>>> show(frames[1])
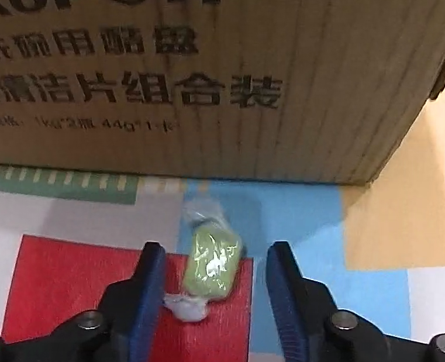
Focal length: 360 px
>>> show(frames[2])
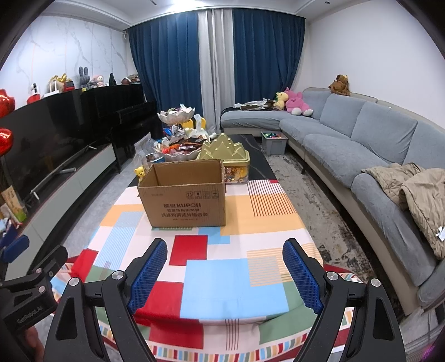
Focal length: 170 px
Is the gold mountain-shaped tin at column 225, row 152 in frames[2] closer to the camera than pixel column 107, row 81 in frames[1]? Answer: no
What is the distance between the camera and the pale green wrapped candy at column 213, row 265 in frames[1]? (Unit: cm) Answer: 12.0
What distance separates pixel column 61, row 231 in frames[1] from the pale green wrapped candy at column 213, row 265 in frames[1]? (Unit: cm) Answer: 6.5
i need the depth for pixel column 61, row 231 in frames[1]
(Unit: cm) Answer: 13.6
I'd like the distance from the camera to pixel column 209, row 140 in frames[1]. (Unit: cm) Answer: 11.6
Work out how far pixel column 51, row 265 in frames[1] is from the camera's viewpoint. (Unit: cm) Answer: 12.9
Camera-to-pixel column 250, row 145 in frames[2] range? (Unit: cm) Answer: 104.7
